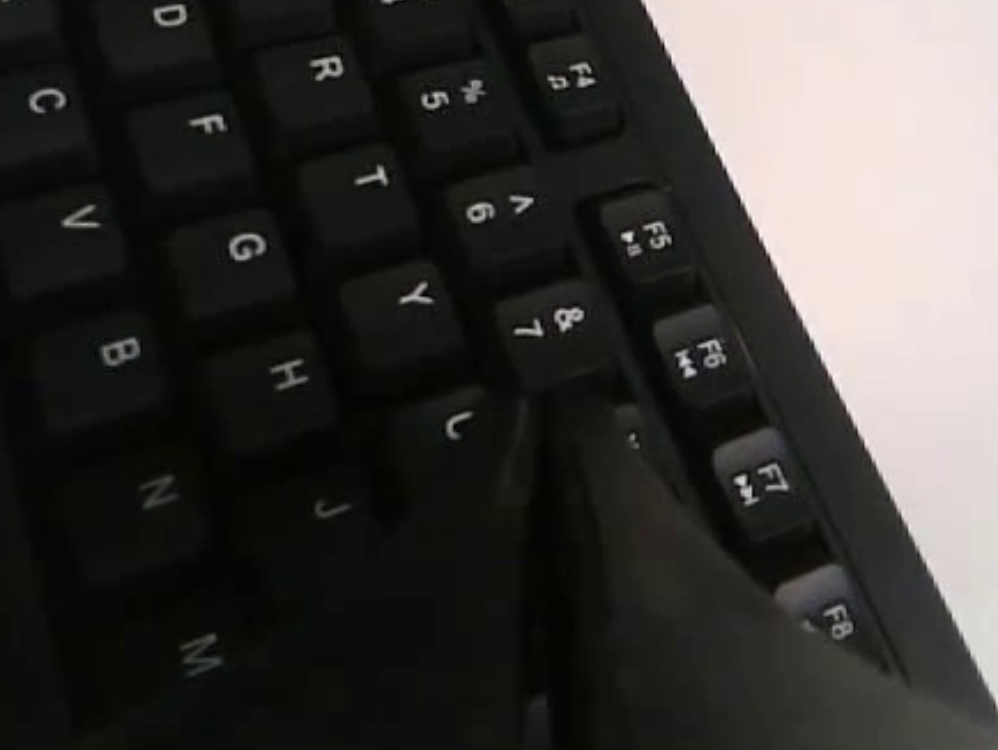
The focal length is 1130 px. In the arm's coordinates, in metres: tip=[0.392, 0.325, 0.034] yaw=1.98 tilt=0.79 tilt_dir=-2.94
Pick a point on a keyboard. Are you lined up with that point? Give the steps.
Keyboard: pixel (244, 125)
Where the gripper would land, going straight down: (493, 564)
Error right in the image ≈ -0.037 m
Error up in the image ≈ 0.061 m
Image right, in the arm's axes = (cos(yaw), sin(yaw)) = (cos(1.98), sin(1.98)) = (-0.398, 0.917)
Image up, in the arm's axes = (-sin(yaw), cos(yaw)) = (-0.917, -0.398)
Move = error right × image right + error up × image up = -0.037 × (-0.398, 0.917) + 0.061 × (-0.917, -0.398) = (-0.041, -0.058) m
Target = tip + move = (0.392, 0.325) + (-0.041, -0.058) = (0.351, 0.267) m
Distance to move = √((-0.041)² + (-0.058)²) = 0.071 m
Lined up (within 0.02 m)? 0.071 ≥ 0.02, so no
